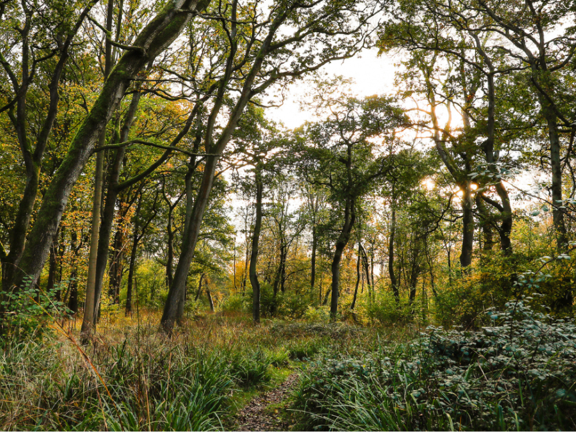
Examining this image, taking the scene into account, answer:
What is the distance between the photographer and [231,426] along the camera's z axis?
3.73 metres

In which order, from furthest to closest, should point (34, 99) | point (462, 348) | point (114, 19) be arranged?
point (34, 99), point (114, 19), point (462, 348)

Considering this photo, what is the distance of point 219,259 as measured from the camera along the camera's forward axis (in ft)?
72.9

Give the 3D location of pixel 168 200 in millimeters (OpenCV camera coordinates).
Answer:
(-6506, -803, 17382)

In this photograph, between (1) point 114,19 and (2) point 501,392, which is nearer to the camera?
(2) point 501,392

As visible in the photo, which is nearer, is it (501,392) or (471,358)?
(501,392)

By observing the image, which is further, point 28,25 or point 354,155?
point 354,155

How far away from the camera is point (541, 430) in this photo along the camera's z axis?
7.35ft

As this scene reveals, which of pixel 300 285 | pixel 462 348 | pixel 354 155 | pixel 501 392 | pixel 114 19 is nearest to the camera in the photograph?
pixel 501 392

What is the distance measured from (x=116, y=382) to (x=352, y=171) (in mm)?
12891

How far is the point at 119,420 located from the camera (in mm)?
2580

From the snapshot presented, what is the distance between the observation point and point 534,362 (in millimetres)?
2926

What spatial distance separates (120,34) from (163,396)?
9.02m

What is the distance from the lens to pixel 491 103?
36.5 feet

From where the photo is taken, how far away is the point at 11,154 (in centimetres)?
1250

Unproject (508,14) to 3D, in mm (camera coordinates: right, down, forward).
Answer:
(6293, -5787, 9653)

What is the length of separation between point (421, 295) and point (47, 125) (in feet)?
55.4

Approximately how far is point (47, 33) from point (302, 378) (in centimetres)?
902

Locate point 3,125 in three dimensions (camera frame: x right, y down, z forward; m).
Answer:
(-11.08, -3.52, 12.24)

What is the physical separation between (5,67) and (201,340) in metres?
7.77

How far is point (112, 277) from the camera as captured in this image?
1976 cm

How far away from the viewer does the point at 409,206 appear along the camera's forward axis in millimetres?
13389

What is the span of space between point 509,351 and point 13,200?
17.9 m
